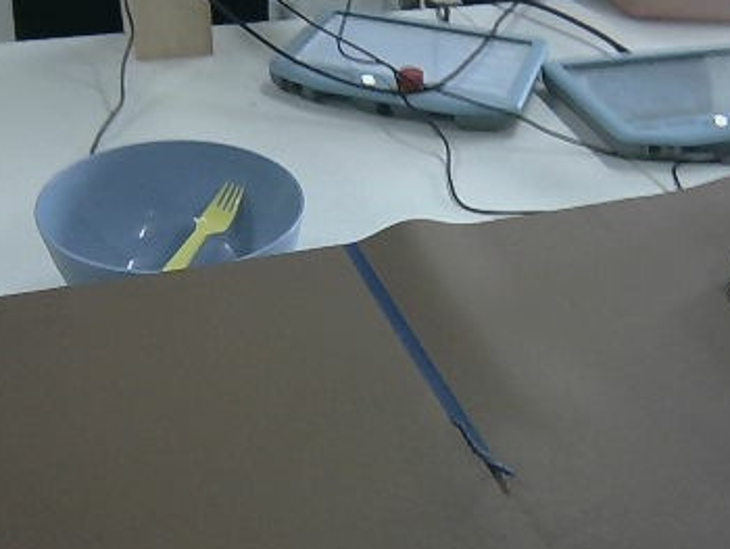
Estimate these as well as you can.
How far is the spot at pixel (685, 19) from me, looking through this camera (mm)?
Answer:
1408 mm from the camera.
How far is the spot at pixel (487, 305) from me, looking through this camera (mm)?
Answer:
632 mm from the camera.
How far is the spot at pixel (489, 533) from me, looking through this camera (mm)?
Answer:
468 mm from the camera.
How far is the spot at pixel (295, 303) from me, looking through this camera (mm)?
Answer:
621 mm from the camera.
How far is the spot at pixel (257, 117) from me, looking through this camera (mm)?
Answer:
1083 mm from the camera.
